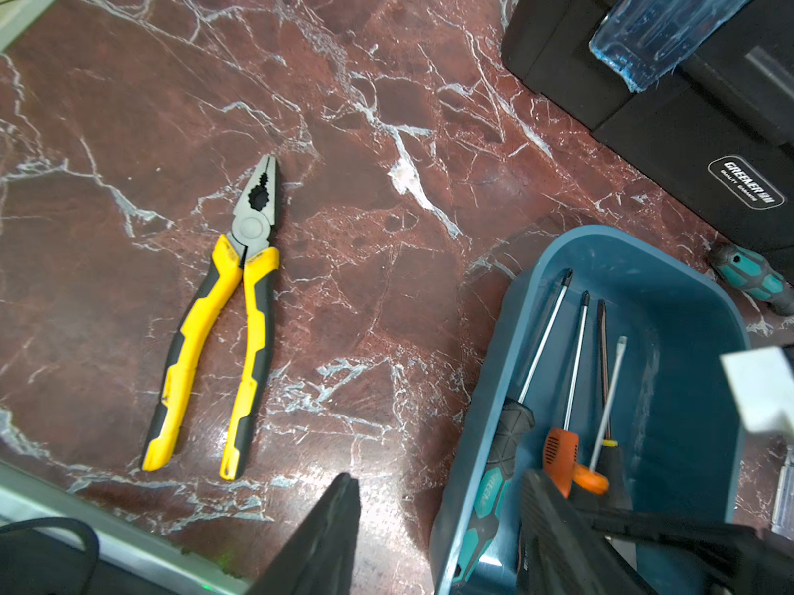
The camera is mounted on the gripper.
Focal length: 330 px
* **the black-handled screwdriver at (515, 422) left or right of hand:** right
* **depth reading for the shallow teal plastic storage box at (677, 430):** 0.239 m
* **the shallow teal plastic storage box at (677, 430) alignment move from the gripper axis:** right 0.171 m and down 0.101 m
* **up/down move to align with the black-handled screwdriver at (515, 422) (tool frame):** down 0.075 m
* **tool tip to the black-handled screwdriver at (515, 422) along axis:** 0.093 m
